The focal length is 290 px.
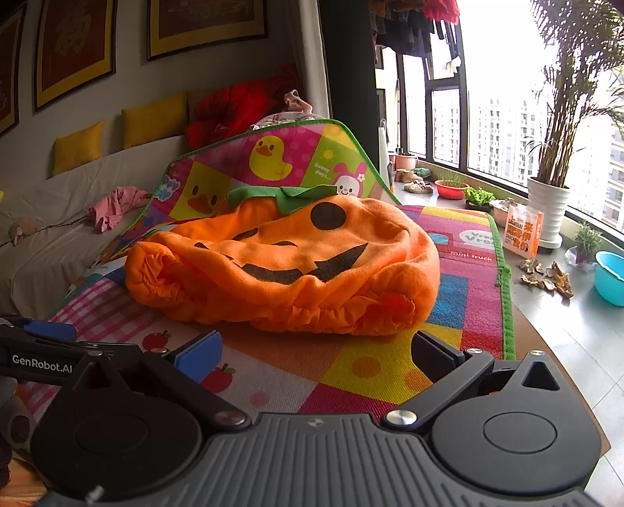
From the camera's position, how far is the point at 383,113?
3526 mm

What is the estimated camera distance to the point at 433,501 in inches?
1.28

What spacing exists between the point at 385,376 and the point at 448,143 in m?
3.392

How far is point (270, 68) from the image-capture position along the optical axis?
1292mm

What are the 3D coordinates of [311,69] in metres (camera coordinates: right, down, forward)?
(-0.018, -0.776, 0.977)

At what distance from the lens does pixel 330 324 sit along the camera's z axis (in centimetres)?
23.1

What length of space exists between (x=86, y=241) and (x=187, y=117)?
0.857 metres

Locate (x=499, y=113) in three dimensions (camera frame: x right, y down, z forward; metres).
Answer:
(1.669, -1.361, 1.993)

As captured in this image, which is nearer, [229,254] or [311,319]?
[311,319]

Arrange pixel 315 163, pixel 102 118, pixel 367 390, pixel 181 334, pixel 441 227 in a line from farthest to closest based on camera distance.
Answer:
1. pixel 102 118
2. pixel 315 163
3. pixel 441 227
4. pixel 181 334
5. pixel 367 390

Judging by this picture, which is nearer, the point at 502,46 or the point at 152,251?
the point at 152,251

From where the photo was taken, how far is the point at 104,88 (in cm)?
114.9

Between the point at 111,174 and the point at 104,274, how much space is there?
1.172 m

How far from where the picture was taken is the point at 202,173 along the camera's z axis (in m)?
0.823

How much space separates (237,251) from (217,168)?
1.899 feet

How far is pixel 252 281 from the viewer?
225 millimetres

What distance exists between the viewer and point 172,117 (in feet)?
4.150

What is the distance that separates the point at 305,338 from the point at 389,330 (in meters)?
0.073

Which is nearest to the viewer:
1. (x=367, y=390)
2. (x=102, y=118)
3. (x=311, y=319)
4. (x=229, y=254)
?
(x=367, y=390)

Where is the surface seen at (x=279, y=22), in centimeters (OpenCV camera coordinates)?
(-19.7, -133.1, 119.2)

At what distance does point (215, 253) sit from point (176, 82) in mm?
1574

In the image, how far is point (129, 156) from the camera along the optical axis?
1.206 meters

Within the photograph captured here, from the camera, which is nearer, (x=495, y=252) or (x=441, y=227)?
(x=495, y=252)
